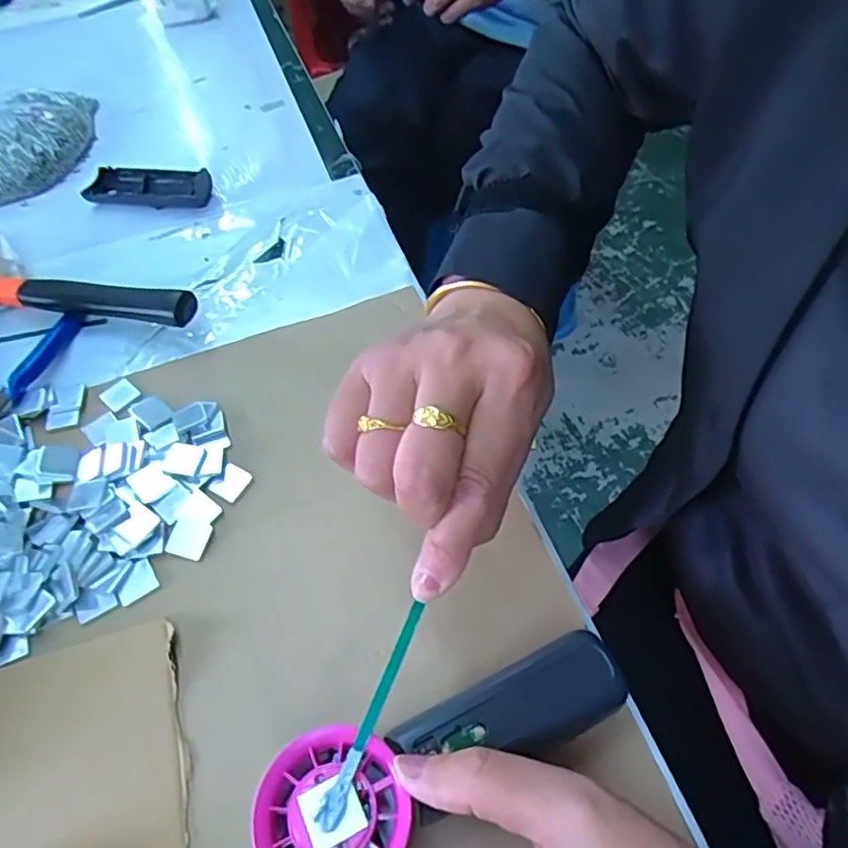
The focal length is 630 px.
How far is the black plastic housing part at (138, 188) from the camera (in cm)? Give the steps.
Endpoints: (83, 189), (212, 192)
Physical size ≈ 10.8 cm
Apparent size = √((212 − 83)² + (192 − 189)²) = 129 px
Distance = focal length × physical size ÷ apparent size = 630 × 10.8 ÷ 129 = 52.7 cm
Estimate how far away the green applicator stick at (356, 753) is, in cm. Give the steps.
Endpoints: (425, 606), (322, 831)
Physical size ≈ 9.4 cm
Apparent size = √((425 − 322)² + (831 − 606)²) = 247 px
Distance = focal length × physical size ÷ apparent size = 630 × 9.4 ÷ 247 = 24.0 cm
